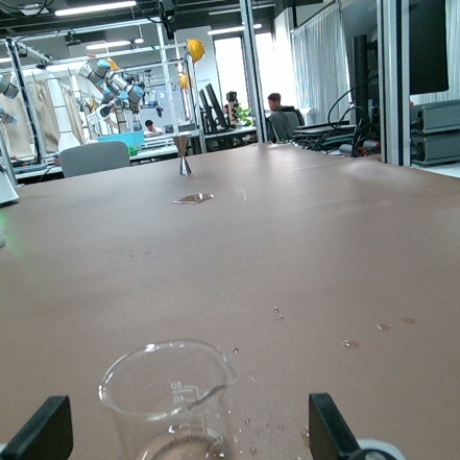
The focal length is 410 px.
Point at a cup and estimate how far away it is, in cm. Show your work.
Pixel: (164, 390)
Edges: (116, 424), (228, 419)
Span in the image = sqrt((228 - 116)^2 + (424 - 419)^2) = 112 px
True span ≈ 5.9 cm
Distance = focal length * true span / span in the image = 410 * 5.9 / 112 = 21.6 cm
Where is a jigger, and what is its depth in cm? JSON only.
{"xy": [179, 140], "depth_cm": 120.8}
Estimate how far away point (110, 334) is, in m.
0.32
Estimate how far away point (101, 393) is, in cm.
23.8
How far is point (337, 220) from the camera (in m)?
0.52
